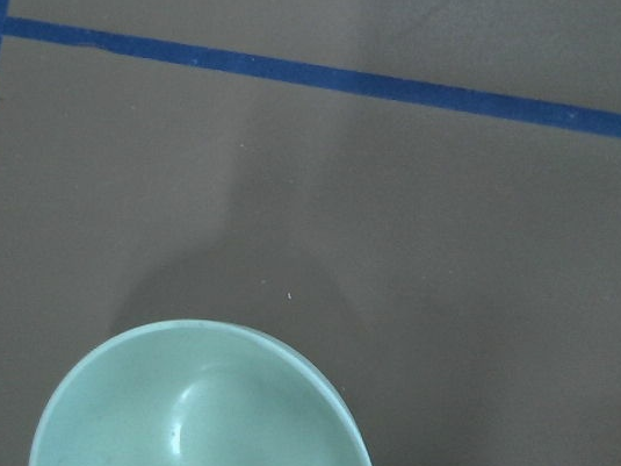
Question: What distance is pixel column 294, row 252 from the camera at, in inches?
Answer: about 9.7 inches

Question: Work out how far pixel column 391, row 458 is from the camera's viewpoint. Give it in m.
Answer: about 0.240 metres

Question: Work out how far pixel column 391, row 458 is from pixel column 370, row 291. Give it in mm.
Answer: about 74 millimetres

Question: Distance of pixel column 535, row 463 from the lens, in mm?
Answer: about 230 millimetres

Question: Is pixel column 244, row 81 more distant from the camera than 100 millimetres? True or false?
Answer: true

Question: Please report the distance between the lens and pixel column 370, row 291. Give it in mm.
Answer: about 241 millimetres

